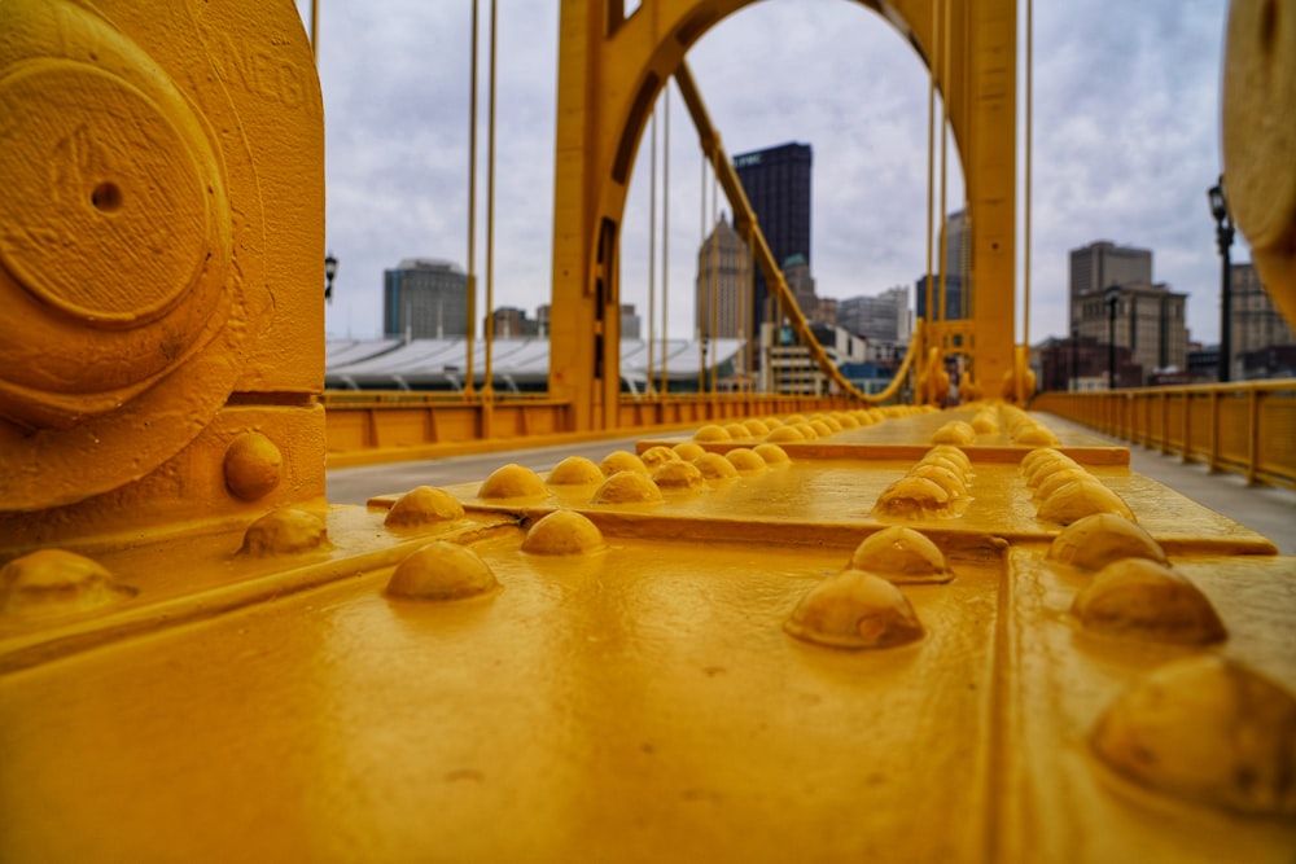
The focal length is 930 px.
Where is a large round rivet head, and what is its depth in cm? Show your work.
Position in the image: (1147, 605)
Opposite edges: (1081, 591), (1222, 623)
Apparent span = √((1222 − 1081)² + (623 − 591)²) = 145 px
Actual span ≈ 3.7 cm
Distance from the camera = focal length × actual span / apparent span = 930 × 3.7 / 145 = 23.7 cm
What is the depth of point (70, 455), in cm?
27.4
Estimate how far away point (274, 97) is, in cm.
31.6
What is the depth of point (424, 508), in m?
0.315
